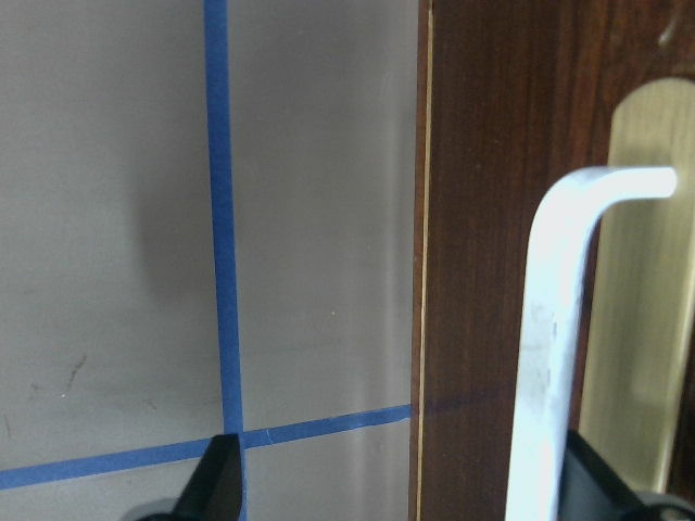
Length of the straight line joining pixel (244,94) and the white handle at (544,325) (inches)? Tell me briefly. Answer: roughly 6.9 inches
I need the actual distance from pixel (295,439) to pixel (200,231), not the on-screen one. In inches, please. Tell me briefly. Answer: My estimate is 5.1 inches.
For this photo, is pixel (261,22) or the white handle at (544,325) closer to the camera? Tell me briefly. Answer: The white handle at (544,325) is closest.
